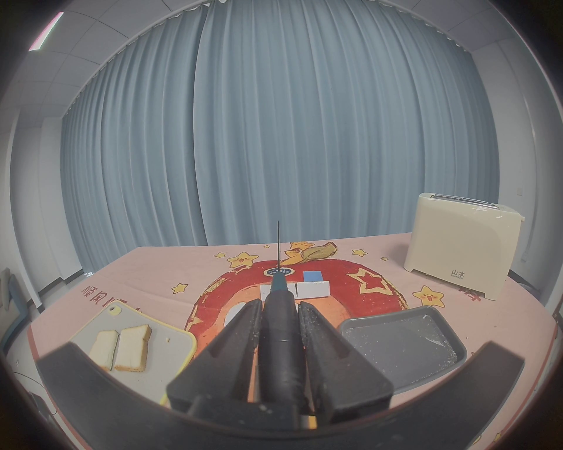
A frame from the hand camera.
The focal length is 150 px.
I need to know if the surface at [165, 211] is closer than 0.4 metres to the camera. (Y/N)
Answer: N
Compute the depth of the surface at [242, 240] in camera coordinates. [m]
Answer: approximately 1.020 metres
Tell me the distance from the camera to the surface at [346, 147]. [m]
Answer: approximately 0.848 metres
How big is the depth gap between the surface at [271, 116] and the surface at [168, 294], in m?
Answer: approximately 0.551 metres
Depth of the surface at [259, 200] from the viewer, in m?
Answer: approximately 0.955 metres
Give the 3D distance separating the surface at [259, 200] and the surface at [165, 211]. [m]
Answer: approximately 0.760 metres
